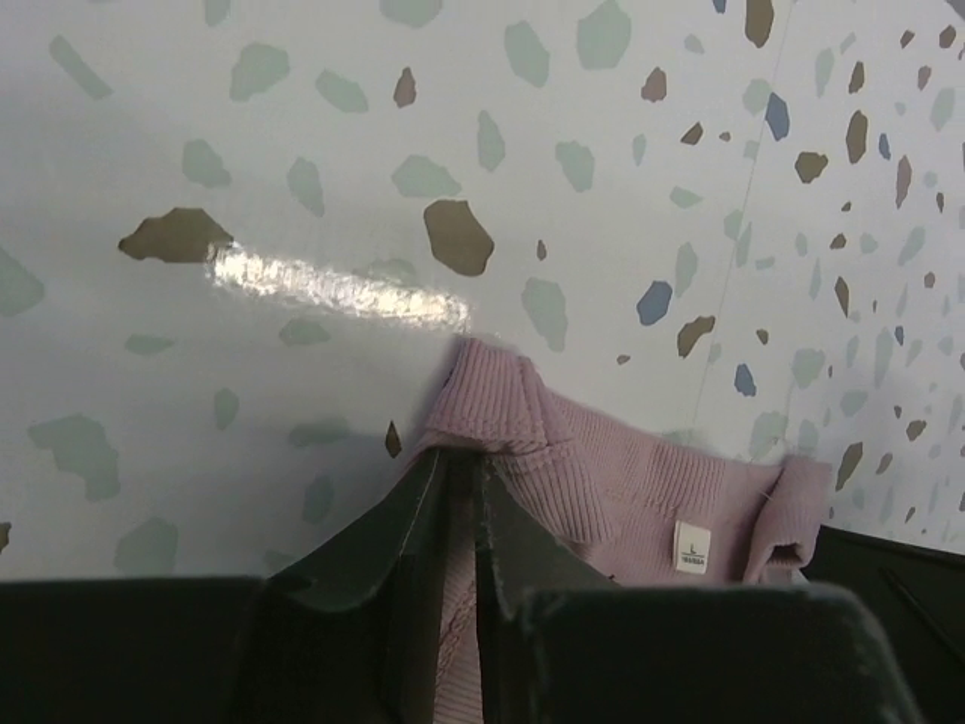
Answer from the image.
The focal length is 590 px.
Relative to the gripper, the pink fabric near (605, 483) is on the right.
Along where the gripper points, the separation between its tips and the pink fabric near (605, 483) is 16 mm.
